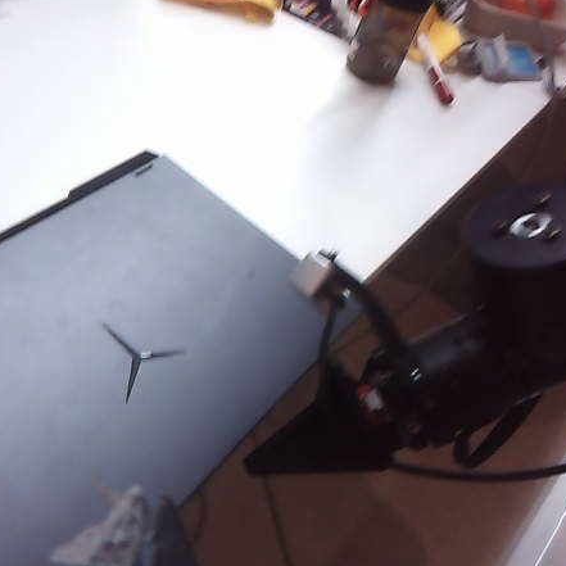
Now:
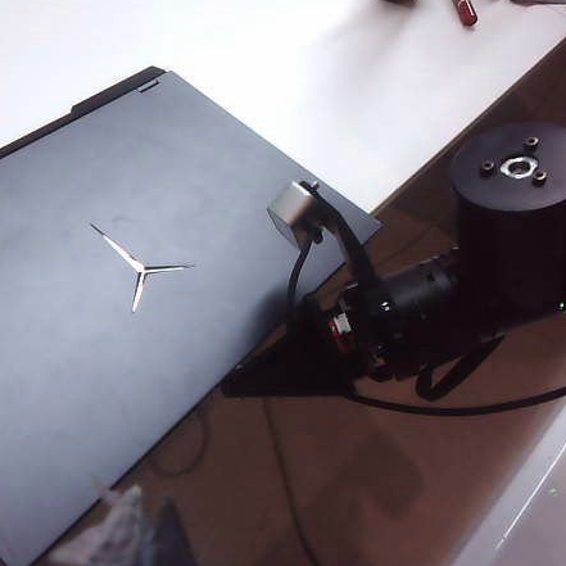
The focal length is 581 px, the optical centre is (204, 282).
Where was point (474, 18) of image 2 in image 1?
[450, 97]
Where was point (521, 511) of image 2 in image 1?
out of view
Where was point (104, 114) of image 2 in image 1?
[100, 199]
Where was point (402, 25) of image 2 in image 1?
[382, 104]
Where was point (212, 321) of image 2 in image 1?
[205, 402]
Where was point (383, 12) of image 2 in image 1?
[364, 93]
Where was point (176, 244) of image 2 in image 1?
[170, 325]
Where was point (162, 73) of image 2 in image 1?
[155, 157]
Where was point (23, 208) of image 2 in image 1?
[21, 293]
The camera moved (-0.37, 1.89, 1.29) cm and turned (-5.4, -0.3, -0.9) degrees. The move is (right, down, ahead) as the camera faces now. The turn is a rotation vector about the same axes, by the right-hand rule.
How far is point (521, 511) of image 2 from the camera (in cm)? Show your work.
Same point in image 1: out of view, so can't triangulate
Depth by eye ~ 39.7 cm
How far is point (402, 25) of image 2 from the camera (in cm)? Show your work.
Same point in image 1: (382, 104)
Lens distortion: small
Without the rotation = (382, 104) rotated by (5.4, 0.3, 0.9) degrees = (395, 45)
Disparity in y = 45 - 25 = 20 px
Pixels from centre = 45 - 282 = -237 px
Depth = (focal length * move down - pixels from centre * move ahead) / disparity = (581 * 1.89 - (-237) * 1.29) / 20 = (1098.09 - (-305.73)) / 20 = 1403.82 / 20 = 70.2 cm
